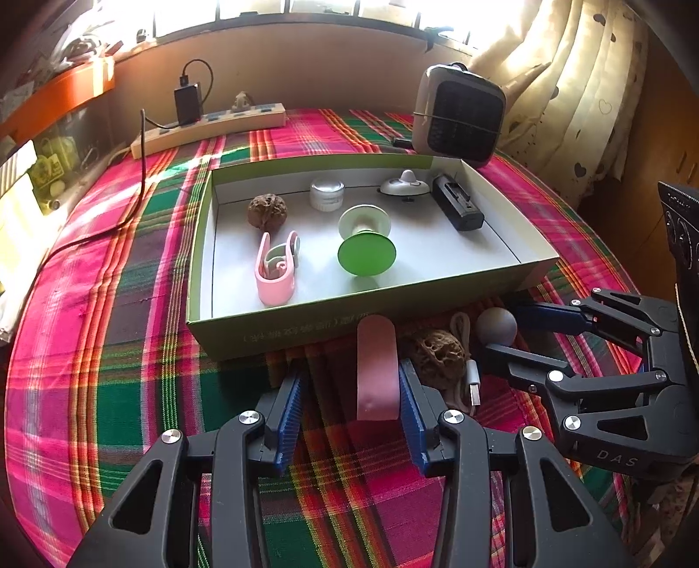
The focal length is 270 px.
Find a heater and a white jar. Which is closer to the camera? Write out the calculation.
Heater: pixel (459, 120), depth ≈ 25.3 cm
White jar: pixel (327, 195), depth ≈ 19.3 cm
Compare the depths: 19.3 < 25.3
Closer to the camera: white jar
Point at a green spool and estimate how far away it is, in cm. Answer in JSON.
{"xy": [366, 245], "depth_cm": 14.6}
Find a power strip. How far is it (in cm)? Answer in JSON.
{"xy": [210, 129], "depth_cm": 30.0}
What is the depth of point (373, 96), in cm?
46.2
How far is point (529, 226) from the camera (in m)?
0.179
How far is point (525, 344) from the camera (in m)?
0.151
